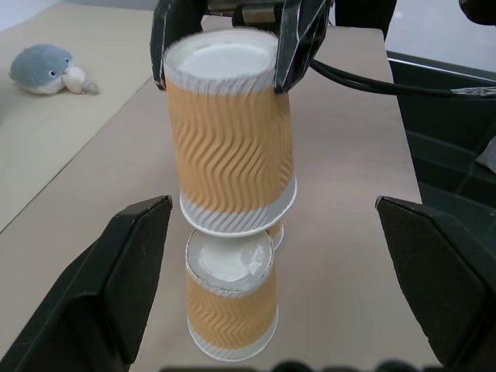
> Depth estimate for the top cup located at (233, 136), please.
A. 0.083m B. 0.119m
B
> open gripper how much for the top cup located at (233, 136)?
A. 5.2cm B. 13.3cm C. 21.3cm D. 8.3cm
A
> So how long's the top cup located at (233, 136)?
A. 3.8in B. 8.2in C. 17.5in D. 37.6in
A
